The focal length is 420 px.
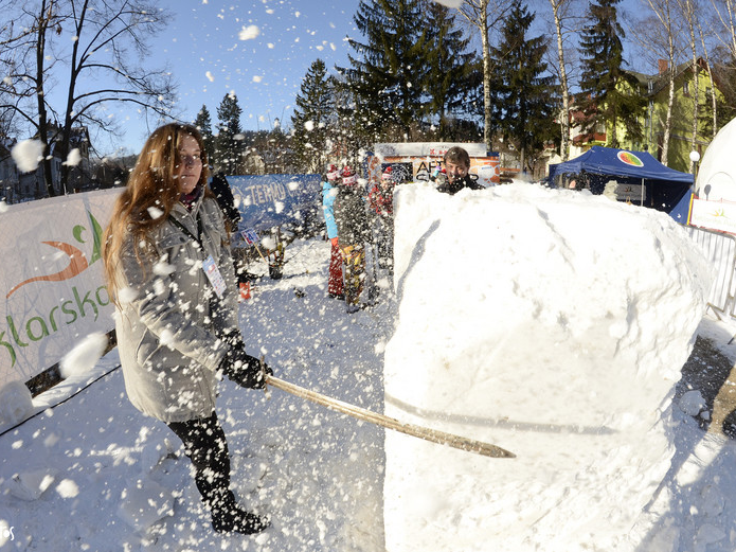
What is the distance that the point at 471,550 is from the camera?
171cm

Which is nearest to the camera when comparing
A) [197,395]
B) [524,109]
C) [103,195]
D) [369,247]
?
[197,395]

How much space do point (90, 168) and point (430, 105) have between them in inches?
617

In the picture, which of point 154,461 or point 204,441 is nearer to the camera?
point 204,441

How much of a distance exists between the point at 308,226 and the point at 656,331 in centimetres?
1250

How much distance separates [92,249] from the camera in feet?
14.6

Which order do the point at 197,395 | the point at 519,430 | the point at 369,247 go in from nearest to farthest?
the point at 519,430, the point at 197,395, the point at 369,247

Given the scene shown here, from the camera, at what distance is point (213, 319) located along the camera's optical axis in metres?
1.91

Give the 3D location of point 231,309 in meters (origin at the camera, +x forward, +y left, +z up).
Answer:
(2.00, 0.65, -0.16)

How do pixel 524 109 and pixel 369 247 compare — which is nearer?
pixel 369 247

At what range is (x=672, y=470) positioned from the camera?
7.95 feet

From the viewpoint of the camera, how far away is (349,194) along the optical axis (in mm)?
5254

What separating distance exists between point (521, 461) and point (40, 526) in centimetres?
231

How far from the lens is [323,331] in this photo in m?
4.53

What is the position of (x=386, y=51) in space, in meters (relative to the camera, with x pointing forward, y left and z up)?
(20.64, -0.86, 10.98)

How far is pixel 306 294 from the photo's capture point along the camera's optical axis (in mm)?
5947

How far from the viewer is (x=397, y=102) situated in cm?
2134

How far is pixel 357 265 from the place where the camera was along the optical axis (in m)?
5.24

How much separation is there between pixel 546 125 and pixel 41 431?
92.9 feet

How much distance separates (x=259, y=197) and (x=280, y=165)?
1141 centimetres

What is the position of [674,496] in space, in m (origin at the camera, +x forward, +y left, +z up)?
(2.20, -1.58, -1.13)

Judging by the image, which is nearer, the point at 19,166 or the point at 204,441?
the point at 204,441

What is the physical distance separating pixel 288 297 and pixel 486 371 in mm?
4630
